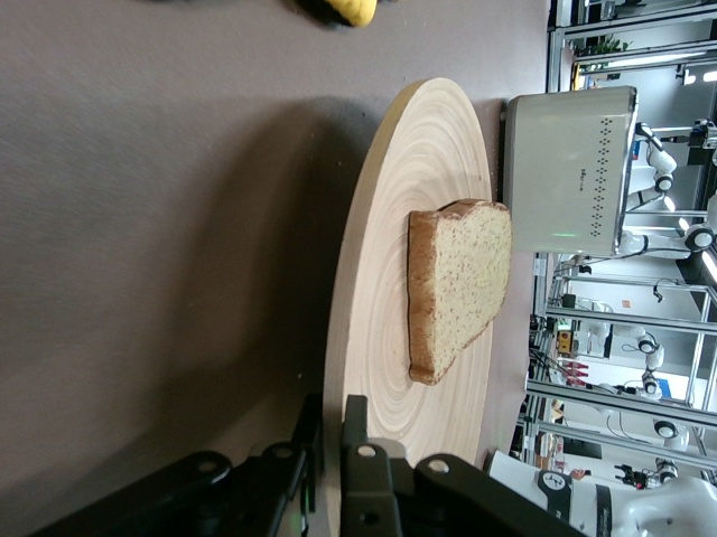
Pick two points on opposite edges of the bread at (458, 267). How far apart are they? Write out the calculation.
Real size ≈ 9.9 cm
Edges: (456, 357), (461, 200)
Size in pixels = √((461 − 456)² + (357 − 200)²) = 157 px
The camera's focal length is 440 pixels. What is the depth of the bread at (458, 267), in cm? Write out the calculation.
Distance = focal length × real size / size in pixels = 440 × 9.9 / 157 = 27.7 cm
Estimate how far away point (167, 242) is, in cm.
14.8
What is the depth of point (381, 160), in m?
0.16
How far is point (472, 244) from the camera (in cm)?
27.1
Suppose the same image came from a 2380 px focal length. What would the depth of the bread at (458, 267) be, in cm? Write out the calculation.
Distance = focal length × real size / size in pixels = 2380 × 9.9 / 157 = 150.1 cm
